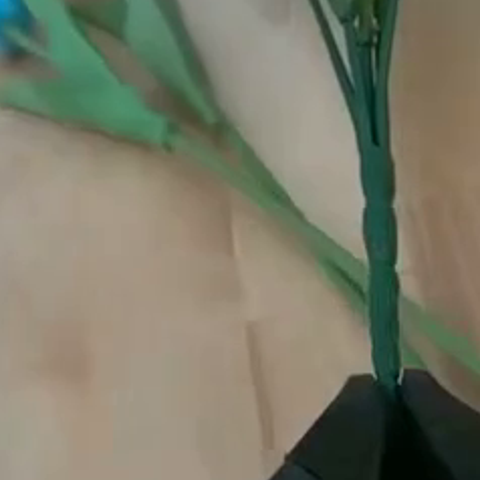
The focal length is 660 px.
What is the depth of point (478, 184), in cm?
17.6
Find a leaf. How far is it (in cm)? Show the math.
Pixel: (154, 35)
Edge pixels: (128, 41), (182, 20)
Span in pixels = sqrt((182 - 128)**2 + (41 - 20)**2) = 58 px
Physical span ~ 2.0 cm
Distance from the camera = focal length * physical span / span in pixels = 660 * 2.0 / 58 = 22.8 cm
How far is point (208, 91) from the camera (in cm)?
21.6
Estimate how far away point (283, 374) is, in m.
0.168
